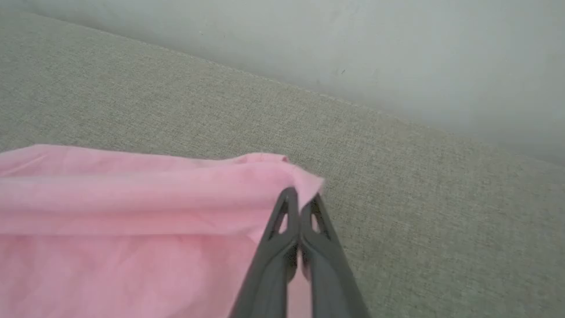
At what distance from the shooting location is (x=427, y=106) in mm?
285

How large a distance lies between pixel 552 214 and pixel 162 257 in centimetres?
23.9

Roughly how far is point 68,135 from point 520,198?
31.2 cm

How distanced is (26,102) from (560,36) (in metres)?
0.402

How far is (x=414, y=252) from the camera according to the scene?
157mm

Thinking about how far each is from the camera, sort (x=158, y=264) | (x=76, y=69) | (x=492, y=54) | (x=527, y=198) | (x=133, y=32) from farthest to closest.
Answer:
(x=133, y=32), (x=76, y=69), (x=492, y=54), (x=527, y=198), (x=158, y=264)

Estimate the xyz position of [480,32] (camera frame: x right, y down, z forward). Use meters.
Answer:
(0.150, -0.096, 0.206)

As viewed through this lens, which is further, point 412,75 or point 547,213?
point 412,75

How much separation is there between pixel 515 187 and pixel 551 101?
0.115m

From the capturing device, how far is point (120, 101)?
22.2 centimetres

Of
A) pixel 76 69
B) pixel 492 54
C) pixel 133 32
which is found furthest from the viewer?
pixel 133 32

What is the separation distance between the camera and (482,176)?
7.07 inches

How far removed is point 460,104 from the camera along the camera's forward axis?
268 millimetres

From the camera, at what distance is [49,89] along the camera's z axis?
0.235 m

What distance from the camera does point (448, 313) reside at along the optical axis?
0.140 metres

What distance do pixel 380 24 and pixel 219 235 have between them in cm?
20.7

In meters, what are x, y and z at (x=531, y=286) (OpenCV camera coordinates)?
(0.138, 0.071, 0.147)

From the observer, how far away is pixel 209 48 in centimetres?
33.7

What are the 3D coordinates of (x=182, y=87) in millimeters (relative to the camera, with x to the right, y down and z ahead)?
(-77, -55, 223)

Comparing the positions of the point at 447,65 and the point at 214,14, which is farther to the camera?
the point at 214,14

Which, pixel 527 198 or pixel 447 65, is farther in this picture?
pixel 447 65

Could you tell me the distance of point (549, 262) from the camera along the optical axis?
6.06 inches

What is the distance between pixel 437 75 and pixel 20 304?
325 mm
